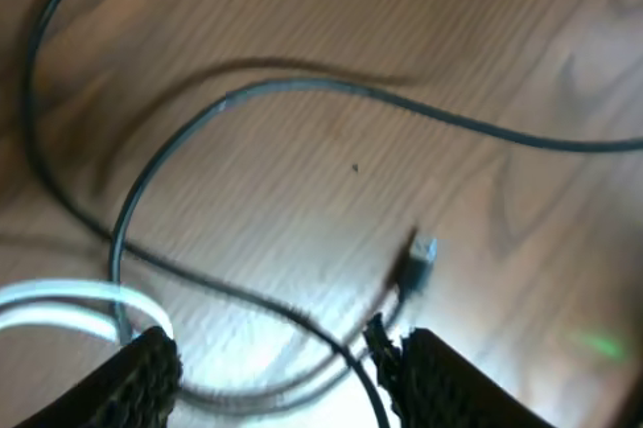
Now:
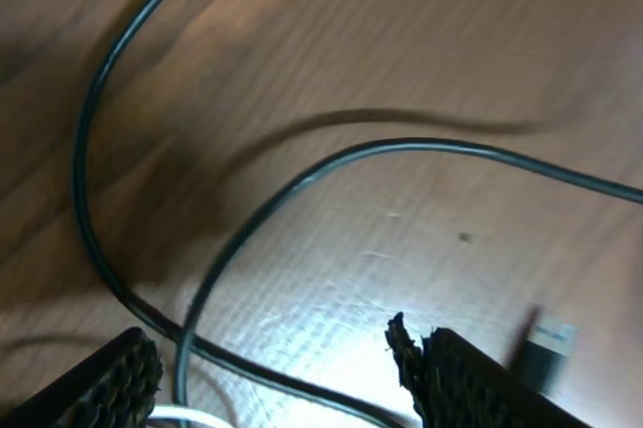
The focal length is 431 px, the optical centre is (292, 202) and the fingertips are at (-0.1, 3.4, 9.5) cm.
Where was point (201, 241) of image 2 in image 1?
[132, 161]
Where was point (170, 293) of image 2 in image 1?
[107, 205]
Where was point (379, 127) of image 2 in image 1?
[285, 72]
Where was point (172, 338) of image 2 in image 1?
[107, 243]
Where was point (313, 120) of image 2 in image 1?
[230, 64]
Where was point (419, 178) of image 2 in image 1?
[318, 117]
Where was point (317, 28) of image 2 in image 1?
out of view
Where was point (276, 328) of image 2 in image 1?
[198, 238]
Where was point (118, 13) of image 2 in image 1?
out of view
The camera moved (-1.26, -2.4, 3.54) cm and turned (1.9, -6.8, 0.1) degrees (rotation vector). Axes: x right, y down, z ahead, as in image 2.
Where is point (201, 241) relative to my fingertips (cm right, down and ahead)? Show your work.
In image 1: (132, 161)
Lens distortion: small
Without the rotation = (132, 161) rotated by (-1.9, 6.8, -0.1) degrees = (188, 177)
Disparity in y = 177 - 241 = -64 px
Pixels from centre = 177 - 202 = -25 px
Depth = (focal length × move down - pixels from centre × move ahead) / disparity = (431 × (-2.4) - (-25) × 3.54) / (-64) = (-1034.4 - (-88.5)) / (-64) = -945.9 / (-64) = 14.8 cm
Right of the camera = (x - centre x) × depth / focal length = (201 - 292) × 14.8 / 431 = -3.1 cm
Down from the camera = (y - centre y) × depth / focal length = (241 - 202) × 14.8 / 431 = 1.3 cm
Offset = (right, down, depth) - fingertips = (-3.1, 1.3, 14.8) - (-0.1, 3.4, 9.5) = (-3.0, -2.1, 5.3) cm
Would the fingertips close on that exact spot? no
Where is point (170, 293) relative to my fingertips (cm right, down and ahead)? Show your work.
In image 1: (107, 205)
Lens distortion: small
Without the rotation = (107, 205) rotated by (-1.9, 6.8, -0.1) degrees = (165, 219)
Disparity in y = 219 - 293 = -74 px
Pixels from centre = 219 - 202 = 17 px
Depth = (focal length × move down - pixels from centre × move ahead) / disparity = (431 × (-2.4) - 17 × 3.54) / (-74) = (-1034.4 - 60.18) / (-74) = -1094.58 / (-74) = 14.8 cm
Right of the camera = (x - centre x) × depth / focal length = (170 - 292) × 14.8 / 431 = -4.2 cm
Down from the camera = (y - centre y) × depth / focal length = (293 - 202) × 14.8 / 431 = 3.1 cm
Offset = (right, down, depth) - fingertips = (-4.2, 3.1, 14.8) - (-0.1, 3.4, 9.5) = (-4.1, -0.3, 5.3) cm
Would the fingertips close on that exact spot? no
